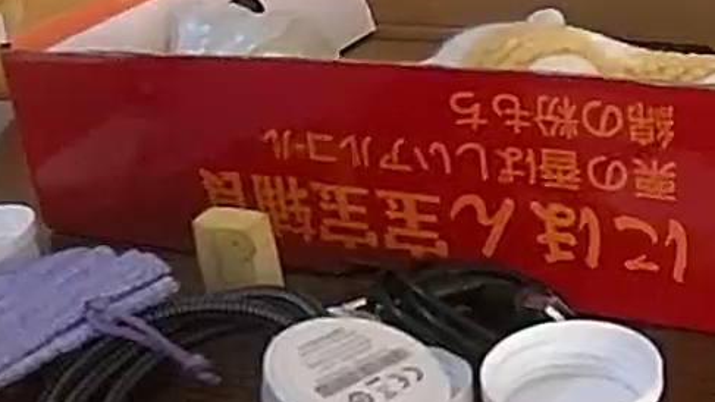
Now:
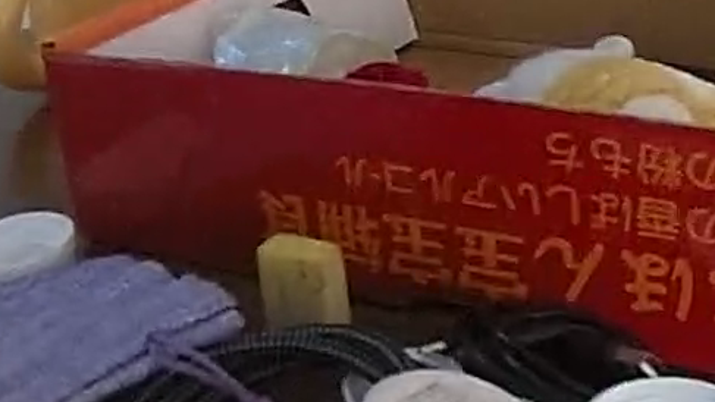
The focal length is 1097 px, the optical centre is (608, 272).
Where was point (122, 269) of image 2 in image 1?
[79, 256]
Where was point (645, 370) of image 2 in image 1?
[550, 314]
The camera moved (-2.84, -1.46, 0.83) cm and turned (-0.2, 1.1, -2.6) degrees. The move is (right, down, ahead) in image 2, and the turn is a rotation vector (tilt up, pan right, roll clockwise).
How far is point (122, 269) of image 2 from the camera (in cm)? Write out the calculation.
In image 1: (79, 256)
Lens distortion: too large to triangulate
Depth by eye ≈ 29.3 cm
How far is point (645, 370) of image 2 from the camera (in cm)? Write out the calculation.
In image 1: (550, 314)
Lens distortion: small
With the camera's turn undone = (550, 314) rotated by (0.2, -1.1, 2.6) degrees = (527, 307)
Parallax in x = 527 - 645 = -118 px
Pixels from centre = 527 - 608 = -81 px
Depth = (focal length · move right - pixels from centre · move ahead) / parallax = (1097 · (-2.84) - (-81) · 0.83) / (-118) = (-3115.48 - (-67.23)) / (-118) = -3048.25 / (-118) = 25.8 cm
